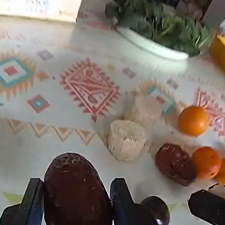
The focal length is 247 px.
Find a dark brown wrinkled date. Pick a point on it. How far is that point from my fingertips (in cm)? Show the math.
Where the fingertips would meet: at (77, 185), depth ~ 13.1 cm
Dark brown wrinkled date: at (77, 206), depth ~ 10.1 cm
Forward = object depth - fingertip depth = 10.1 - 13.1 = -3.0 cm
Right of the fingertips ~ 0.0 cm
Down from the fingertips ~ 0.1 cm
Straight-line distance = sqrt(forward**2 + right**2 + down**2) = sqrt((-3.0)**2 + 0.0**2 + 0.1**2) = 3.0 cm
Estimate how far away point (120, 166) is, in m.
0.21
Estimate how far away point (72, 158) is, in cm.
12.5
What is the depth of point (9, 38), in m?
0.31
